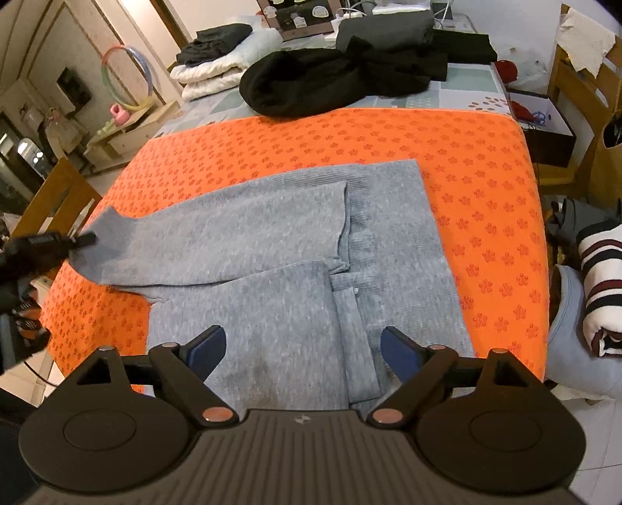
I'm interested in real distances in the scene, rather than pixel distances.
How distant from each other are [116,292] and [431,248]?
39.6 centimetres

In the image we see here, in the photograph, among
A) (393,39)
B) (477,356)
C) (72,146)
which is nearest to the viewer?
(477,356)

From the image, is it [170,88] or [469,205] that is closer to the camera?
[469,205]

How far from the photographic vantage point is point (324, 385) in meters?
0.184

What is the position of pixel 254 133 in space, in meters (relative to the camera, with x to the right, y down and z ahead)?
(-0.081, -0.206, 0.434)

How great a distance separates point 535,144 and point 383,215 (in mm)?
702

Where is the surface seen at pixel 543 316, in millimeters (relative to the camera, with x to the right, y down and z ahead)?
(185, 43, 163)

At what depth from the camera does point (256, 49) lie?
0.570 m

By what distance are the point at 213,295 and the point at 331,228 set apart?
0.120m

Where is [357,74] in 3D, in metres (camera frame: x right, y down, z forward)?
(0.082, -0.284, 0.370)

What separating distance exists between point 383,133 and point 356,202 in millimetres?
129

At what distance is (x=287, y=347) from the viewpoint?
20.6 cm

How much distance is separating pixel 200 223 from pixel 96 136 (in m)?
3.906

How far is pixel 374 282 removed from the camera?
8.62 inches

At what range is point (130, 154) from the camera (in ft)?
9.520

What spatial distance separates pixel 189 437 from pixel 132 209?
0.522 meters

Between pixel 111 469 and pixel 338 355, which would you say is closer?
pixel 111 469

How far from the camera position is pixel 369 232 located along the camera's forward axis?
0.246 meters

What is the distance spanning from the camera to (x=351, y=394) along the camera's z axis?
17.6cm

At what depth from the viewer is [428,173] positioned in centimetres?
27.2

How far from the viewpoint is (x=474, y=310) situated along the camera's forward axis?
188mm

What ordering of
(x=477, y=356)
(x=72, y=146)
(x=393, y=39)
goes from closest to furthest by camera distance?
(x=477, y=356)
(x=393, y=39)
(x=72, y=146)
